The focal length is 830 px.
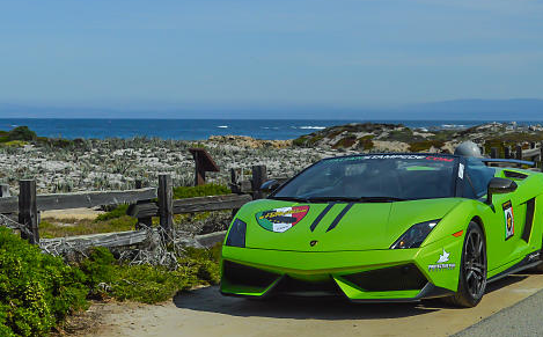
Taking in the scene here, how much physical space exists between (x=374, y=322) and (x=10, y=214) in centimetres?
447

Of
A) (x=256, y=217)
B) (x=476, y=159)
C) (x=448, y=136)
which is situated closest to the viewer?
(x=256, y=217)

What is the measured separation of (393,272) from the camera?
7.39 m

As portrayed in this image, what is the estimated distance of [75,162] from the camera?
2892 centimetres

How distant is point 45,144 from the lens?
123ft

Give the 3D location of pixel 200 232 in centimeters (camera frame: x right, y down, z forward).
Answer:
(-120, 108, 1416)

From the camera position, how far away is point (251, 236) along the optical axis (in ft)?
26.5

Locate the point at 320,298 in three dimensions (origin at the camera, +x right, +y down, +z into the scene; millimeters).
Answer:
(444, 1183, 7558)

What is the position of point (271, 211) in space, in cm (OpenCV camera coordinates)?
(0, 43, 835)

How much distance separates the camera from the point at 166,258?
10334 mm

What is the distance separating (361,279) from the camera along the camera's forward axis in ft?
24.5

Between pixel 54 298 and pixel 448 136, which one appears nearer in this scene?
pixel 54 298

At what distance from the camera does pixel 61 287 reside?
24.8 feet

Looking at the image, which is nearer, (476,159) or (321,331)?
(321,331)

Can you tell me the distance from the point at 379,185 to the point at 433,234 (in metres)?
1.38

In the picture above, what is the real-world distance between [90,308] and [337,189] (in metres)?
2.82

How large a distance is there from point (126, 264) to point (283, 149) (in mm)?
33609

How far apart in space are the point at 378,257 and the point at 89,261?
10.9ft

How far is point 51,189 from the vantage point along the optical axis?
74.8 ft

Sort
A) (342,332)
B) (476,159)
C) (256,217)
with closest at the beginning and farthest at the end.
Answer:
(342,332), (256,217), (476,159)

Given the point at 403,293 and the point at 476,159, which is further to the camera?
the point at 476,159

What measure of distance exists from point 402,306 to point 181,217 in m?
9.23

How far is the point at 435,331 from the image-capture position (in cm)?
700
